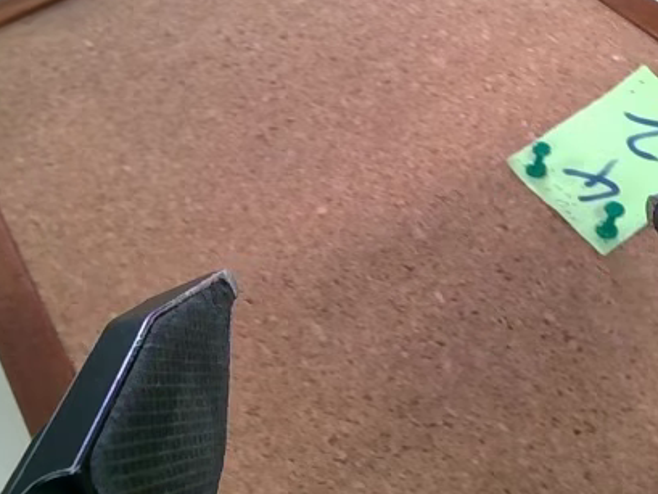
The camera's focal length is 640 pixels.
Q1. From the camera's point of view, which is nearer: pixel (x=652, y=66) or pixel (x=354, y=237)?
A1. pixel (x=354, y=237)

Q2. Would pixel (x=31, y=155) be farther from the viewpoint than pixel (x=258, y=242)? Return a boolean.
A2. true

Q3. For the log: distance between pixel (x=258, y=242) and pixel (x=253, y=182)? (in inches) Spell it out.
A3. one inch

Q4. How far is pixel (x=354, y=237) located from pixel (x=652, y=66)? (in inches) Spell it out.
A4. six inches

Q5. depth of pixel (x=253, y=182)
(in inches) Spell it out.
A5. nine inches

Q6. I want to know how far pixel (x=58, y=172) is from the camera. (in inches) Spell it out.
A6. ten inches

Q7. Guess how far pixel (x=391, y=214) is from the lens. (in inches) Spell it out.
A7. nine inches

